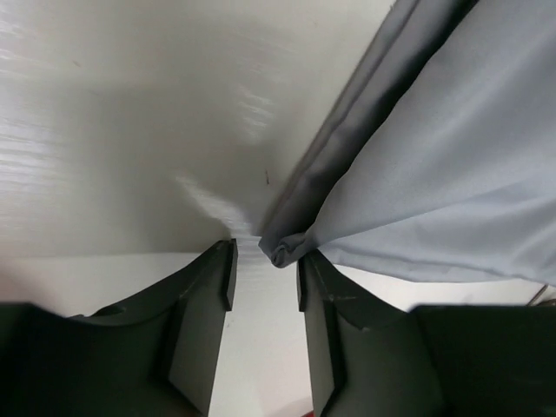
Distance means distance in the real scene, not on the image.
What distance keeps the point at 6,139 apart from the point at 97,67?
0.031 meters

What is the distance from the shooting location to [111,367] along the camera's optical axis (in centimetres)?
5.3

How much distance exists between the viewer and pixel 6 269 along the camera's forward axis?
0.113 meters

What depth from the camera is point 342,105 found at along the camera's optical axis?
12.6 cm

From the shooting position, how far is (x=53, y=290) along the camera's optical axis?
0.126m

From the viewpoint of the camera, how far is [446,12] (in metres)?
0.115

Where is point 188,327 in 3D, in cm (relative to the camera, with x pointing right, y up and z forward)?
(-2.2, -2.8, 8.3)

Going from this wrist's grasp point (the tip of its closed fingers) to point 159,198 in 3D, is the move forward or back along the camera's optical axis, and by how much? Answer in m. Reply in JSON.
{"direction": "back", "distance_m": 0.029}

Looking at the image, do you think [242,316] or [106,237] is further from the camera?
[242,316]

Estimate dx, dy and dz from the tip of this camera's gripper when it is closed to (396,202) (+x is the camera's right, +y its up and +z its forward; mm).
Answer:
(58, 21, 1)

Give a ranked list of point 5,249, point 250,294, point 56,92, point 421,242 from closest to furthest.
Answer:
point 56,92 → point 5,249 → point 250,294 → point 421,242

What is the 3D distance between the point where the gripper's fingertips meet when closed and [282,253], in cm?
0.9

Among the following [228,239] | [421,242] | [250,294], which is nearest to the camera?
[228,239]

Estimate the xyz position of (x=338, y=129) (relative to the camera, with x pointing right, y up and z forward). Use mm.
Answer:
(23, 32, 132)

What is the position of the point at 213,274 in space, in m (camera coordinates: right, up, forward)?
(-0.021, -0.021, 0.113)

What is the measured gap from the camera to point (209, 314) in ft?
0.351

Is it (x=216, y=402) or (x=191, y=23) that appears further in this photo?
(x=216, y=402)

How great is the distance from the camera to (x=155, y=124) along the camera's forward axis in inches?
4.08

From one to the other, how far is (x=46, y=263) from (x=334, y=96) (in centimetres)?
11.8

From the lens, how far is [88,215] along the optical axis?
0.113 metres

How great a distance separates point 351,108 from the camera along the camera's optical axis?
5.02 inches

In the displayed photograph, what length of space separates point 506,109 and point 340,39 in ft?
0.288

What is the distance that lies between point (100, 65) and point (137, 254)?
71mm

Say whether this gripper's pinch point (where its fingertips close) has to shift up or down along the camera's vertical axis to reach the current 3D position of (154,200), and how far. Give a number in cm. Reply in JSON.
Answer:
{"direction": "up", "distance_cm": 2.1}

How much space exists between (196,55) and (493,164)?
0.468ft

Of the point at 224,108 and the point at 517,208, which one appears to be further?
the point at 517,208
